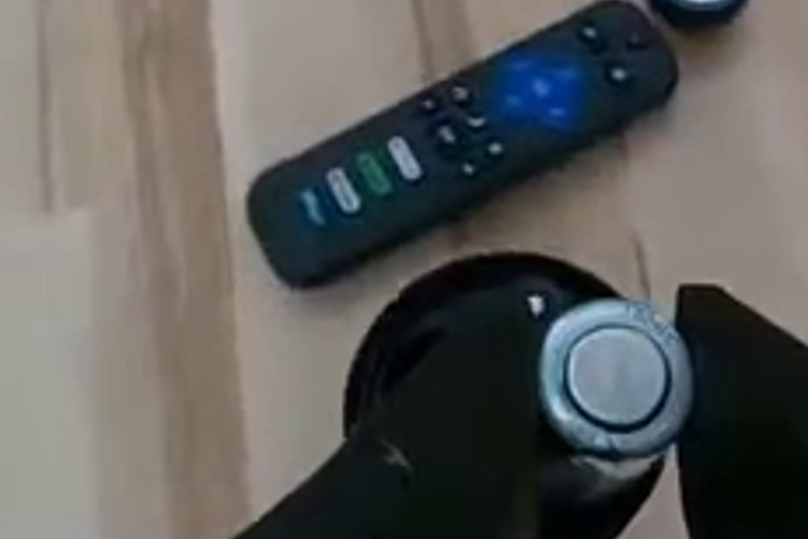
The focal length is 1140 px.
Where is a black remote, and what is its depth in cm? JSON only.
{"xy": [491, 127], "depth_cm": 34.5}
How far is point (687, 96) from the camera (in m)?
0.369
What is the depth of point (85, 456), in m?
0.328
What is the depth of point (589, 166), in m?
0.360
